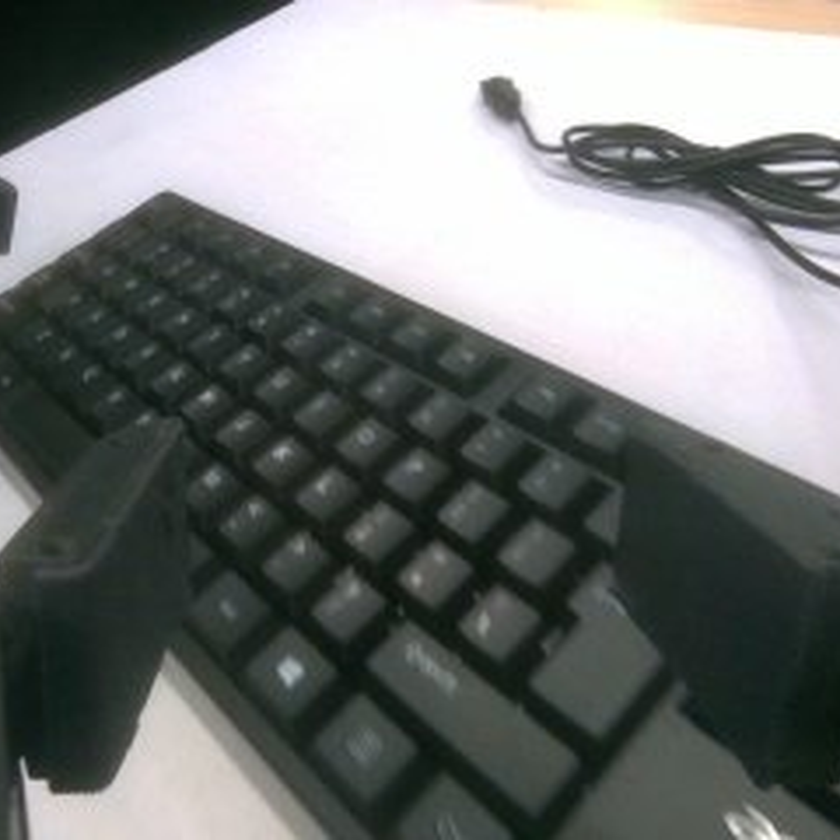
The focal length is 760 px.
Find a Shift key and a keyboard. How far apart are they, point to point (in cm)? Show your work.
Shift key: at (502, 747), depth ≈ 14.4 cm
Keyboard: at (414, 649), depth ≈ 16.2 cm
Gap across the image ≈ 2.0 cm
Depth gap = 16.2 − 14.4 = 1.8 cm
Distance = √(gap across the image² + depth gap²) = √(2.0² + 1.8²) = 2.7 cm
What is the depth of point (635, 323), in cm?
24.4
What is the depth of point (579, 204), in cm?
29.7
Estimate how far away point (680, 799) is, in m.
0.13
